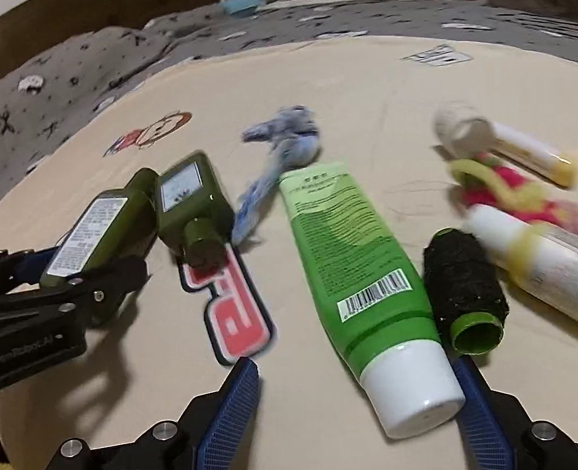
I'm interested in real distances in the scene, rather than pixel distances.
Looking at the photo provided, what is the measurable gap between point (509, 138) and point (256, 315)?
185 mm

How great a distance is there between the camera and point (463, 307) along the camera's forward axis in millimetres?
98

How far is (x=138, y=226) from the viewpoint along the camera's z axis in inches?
7.56

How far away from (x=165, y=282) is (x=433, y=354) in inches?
5.55

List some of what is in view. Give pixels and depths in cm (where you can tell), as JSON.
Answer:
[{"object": "bright green tube", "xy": [358, 277], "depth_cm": 12.8}, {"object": "green core", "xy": [465, 289], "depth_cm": 10.2}, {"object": "cream bedsheet", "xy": [352, 74], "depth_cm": 35.3}, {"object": "blue-white rope", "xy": [275, 159]}]

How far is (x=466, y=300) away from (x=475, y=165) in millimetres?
86

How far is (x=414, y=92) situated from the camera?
0.287m

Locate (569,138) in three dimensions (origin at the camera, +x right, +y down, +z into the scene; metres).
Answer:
(0.209, -0.084, 0.194)

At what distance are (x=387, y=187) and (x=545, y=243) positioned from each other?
3.94 inches

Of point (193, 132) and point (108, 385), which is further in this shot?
point (193, 132)

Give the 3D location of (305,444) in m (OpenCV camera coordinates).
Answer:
(0.003, 0.071, 0.103)

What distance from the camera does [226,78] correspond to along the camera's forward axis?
473mm

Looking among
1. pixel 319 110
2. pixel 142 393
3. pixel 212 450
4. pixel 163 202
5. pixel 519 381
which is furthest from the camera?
pixel 319 110

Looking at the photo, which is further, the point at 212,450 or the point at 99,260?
the point at 99,260

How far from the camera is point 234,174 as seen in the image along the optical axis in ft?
0.799

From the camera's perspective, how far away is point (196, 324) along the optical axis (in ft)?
0.504

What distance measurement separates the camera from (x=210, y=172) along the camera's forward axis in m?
0.194

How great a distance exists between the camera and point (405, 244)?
6.21 inches
